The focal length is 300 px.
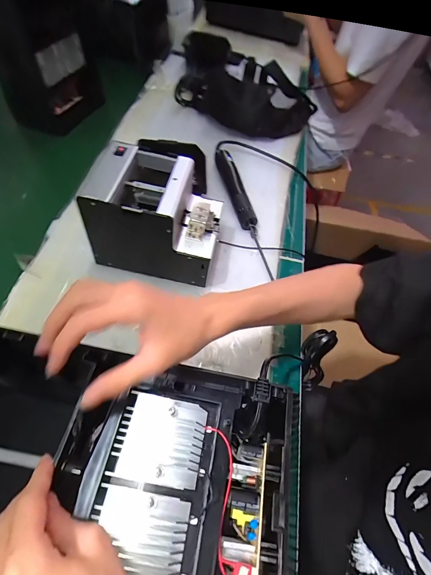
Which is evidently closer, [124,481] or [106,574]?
[106,574]

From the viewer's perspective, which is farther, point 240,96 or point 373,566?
point 240,96

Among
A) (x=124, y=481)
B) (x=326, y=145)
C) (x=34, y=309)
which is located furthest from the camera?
(x=326, y=145)

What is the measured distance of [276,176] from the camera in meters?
0.693

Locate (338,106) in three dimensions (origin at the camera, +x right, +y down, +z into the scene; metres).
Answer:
(0.415, -0.611, 1.018)

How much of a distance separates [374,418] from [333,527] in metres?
0.131

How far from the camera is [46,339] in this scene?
23.3 centimetres

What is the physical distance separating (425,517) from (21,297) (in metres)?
0.521

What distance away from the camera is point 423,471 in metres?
0.267

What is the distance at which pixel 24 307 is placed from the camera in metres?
0.439

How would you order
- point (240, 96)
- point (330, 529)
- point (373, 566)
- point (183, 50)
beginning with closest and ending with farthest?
point (373, 566) < point (330, 529) < point (240, 96) < point (183, 50)

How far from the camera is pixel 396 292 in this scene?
0.303 m

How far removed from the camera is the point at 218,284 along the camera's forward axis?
1.629ft

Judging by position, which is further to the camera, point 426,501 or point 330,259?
point 330,259

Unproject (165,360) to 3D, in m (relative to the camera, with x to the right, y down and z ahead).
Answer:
(-0.039, 0.058, 0.238)

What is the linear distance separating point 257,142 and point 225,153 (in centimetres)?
12.0

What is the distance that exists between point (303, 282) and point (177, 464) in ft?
0.720

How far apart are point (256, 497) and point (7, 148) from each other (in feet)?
2.966

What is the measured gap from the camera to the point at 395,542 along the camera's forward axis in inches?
10.92

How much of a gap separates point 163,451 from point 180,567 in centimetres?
8.0

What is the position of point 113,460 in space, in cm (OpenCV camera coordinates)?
(-8.4, 14.1, 24.7)

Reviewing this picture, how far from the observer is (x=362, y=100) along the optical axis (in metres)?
0.947

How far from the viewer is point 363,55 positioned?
844mm
